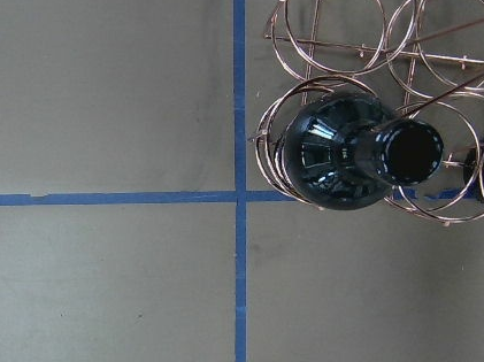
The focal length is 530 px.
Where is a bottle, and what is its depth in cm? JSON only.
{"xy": [350, 148], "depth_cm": 27.4}
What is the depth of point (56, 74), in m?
0.474
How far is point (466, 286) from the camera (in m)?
0.481
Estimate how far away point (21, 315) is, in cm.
49.8
